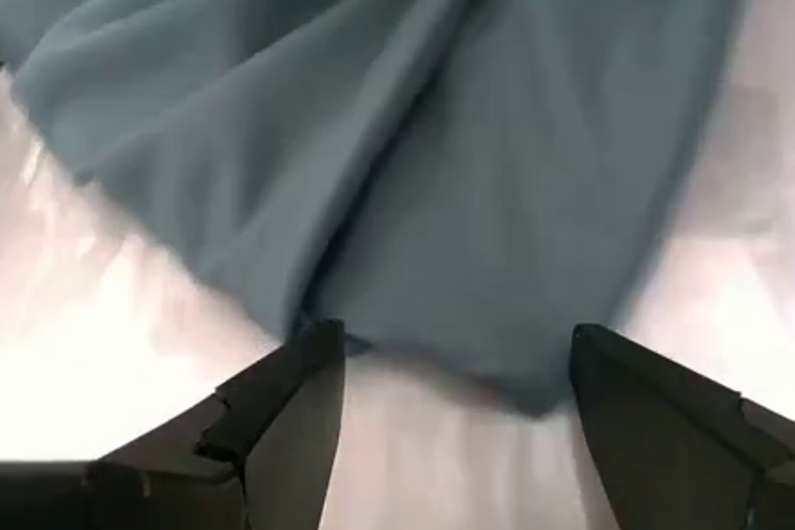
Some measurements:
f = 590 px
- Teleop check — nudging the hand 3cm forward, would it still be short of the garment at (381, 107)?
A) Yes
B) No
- A
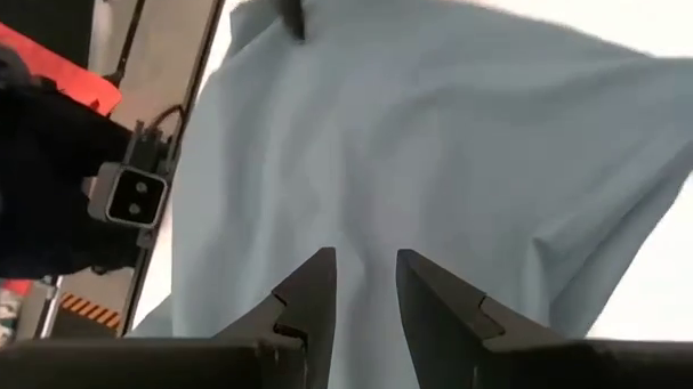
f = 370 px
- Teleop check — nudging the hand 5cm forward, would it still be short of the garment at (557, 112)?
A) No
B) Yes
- B
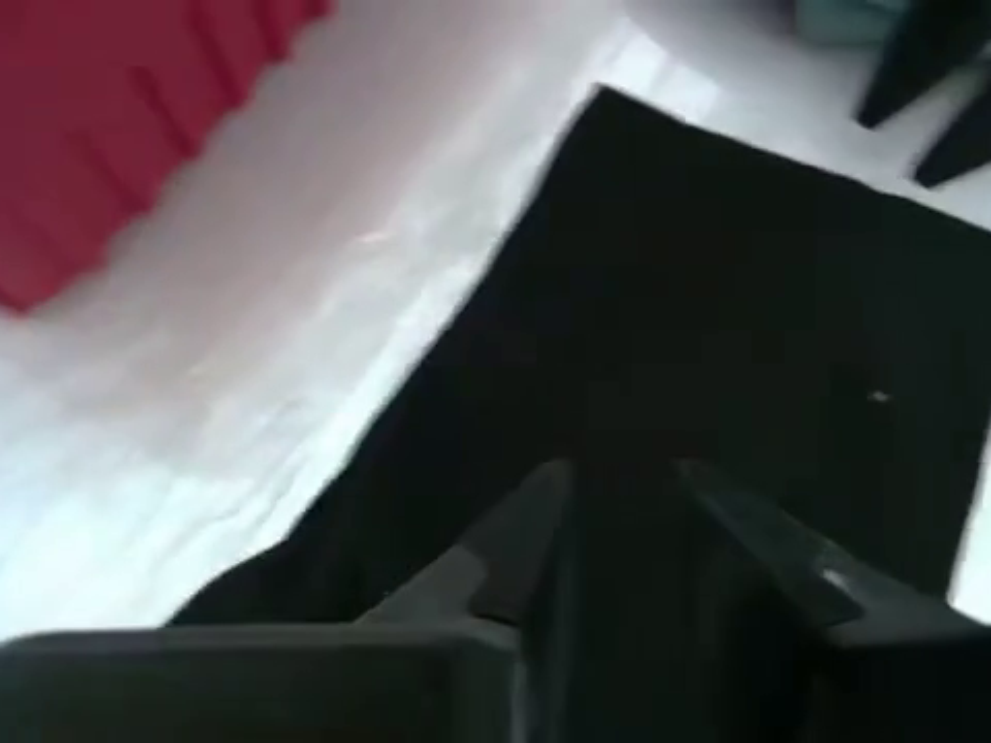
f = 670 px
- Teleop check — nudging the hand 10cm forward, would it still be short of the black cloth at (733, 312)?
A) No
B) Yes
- B
